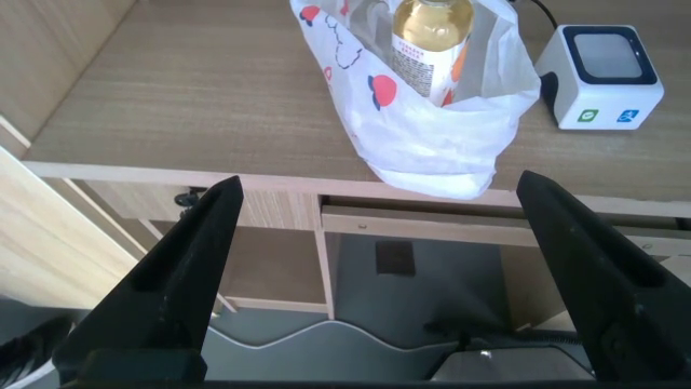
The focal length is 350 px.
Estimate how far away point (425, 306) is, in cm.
99.8
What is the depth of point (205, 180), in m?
0.384
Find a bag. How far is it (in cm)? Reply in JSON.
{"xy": [428, 146], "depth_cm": 30.5}
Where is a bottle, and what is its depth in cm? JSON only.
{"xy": [433, 22], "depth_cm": 27.8}
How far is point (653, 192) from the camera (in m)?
0.376
